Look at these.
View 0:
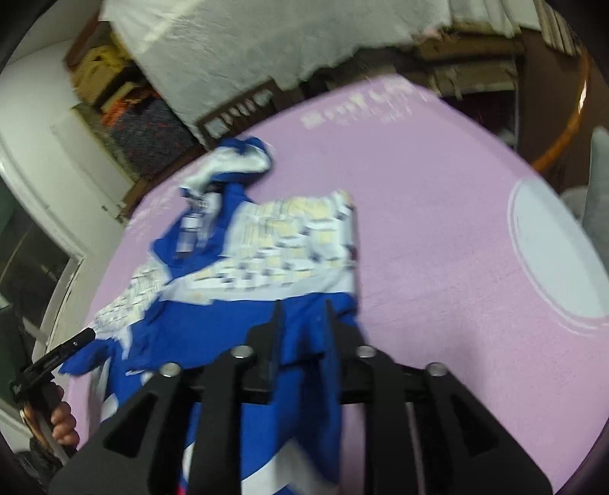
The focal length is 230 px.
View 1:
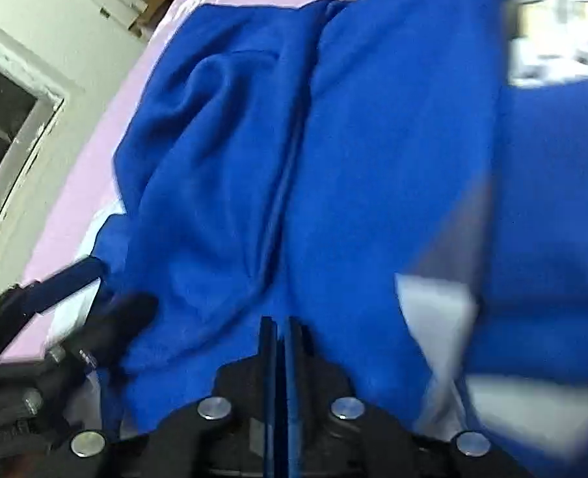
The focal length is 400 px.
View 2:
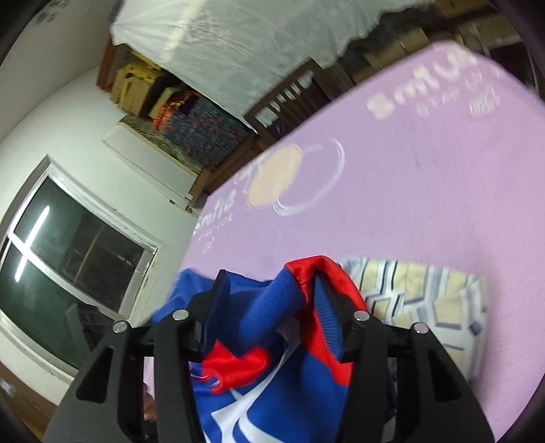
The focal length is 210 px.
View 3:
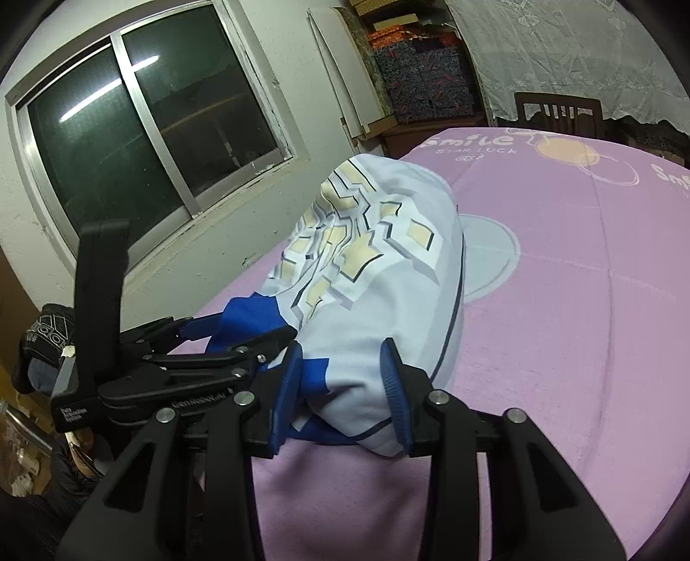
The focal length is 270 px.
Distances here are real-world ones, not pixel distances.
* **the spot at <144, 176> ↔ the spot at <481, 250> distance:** 46.8 in.
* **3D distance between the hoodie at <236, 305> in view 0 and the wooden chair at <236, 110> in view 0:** 34.1 in.
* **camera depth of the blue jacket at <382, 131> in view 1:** 5.3 in.
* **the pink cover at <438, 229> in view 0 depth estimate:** 6.6 in.
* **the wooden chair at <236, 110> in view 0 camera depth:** 30.8 in.
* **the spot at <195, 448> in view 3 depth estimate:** 2.4 in.
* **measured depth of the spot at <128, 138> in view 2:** 45.6 in.
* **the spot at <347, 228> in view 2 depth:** 8.8 in.
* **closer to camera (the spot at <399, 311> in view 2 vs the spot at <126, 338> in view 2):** The spot at <126, 338> in view 2.
